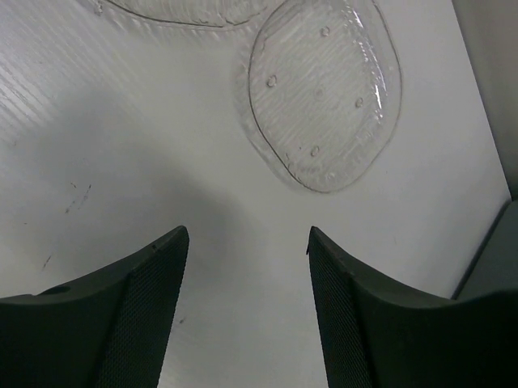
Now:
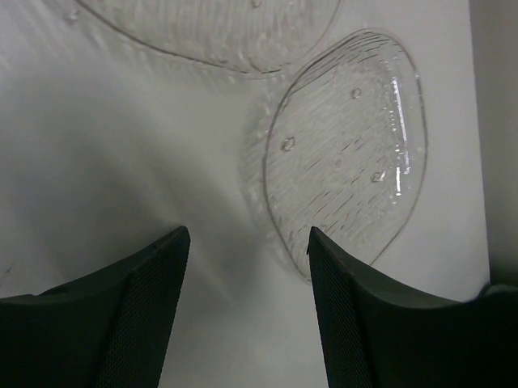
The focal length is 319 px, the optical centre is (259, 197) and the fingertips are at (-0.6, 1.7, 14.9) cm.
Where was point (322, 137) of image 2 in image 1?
[301, 73]
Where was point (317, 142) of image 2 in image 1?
[297, 77]
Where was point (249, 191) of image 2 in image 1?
[246, 123]
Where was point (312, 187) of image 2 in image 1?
[300, 116]
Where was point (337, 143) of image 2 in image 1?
[316, 76]
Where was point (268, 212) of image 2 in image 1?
[264, 139]
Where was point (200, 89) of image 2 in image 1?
[194, 47]
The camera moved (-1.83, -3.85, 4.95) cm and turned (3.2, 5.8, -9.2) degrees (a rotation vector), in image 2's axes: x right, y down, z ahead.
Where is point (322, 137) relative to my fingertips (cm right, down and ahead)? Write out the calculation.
In image 1: (301, 73)
Lens distortion: small
Without the rotation = (301, 73) rotated by (-3.2, -5.8, 9.2) degrees = (285, 100)
Disparity in x = 285 - 322 = -37 px
Pixels from centre = 285 - 259 = 26 px
Depth = (focal length · move right - pixels from centre · move ahead) / disparity = (319 · (-1.83) - 26 · 4.95) / (-37) = (-583.77 - 128.7) / (-37) = -712.47 / (-37) = 19.3 cm
Right of the camera = (x - centre x) · depth / focal length = (322 - 259) · 19.3 / 319 = 3.8 cm
Down from the camera = (y - centre y) · depth / focal length = (137 - 197) · 19.3 / 319 = -3.6 cm
From the fingertips = (right, down, depth) - fingertips = (3.8, -3.6, 19.3) - (-0.6, 1.7, 14.9) = (4.4, -5.3, 4.4) cm
If I closed now, would that point be between the fingertips? no
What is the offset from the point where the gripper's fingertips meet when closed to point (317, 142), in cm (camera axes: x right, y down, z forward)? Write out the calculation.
In image 1: (297, 77)
Lens distortion: small
Without the rotation = (297, 77) rotated by (-3.2, -5.8, 9.2) degrees = (281, 103)
Disparity in y = 103 - 142 = -39 px
Pixels from centre = 103 - 197 = -94 px
Depth = (focal length · move down - pixels from centre · move ahead) / disparity = (319 · (-3.85) - (-94) · 4.95) / (-39) = (-1228.15 - (-465.3)) / (-39) = -762.85 / (-39) = 19.6 cm
Right of the camera = (x - centre x) · depth / focal length = (317 - 259) · 19.6 / 319 = 3.6 cm
Down from the camera = (y - centre y) · depth / focal length = (142 - 197) · 19.6 / 319 = -3.4 cm
From the fingertips = (right, down, depth) - fingertips = (3.6, -3.4, 19.6) - (-0.6, 1.7, 14.9) = (4.2, -5.1, 4.7) cm
If I closed now, would that point be between the fingertips? no
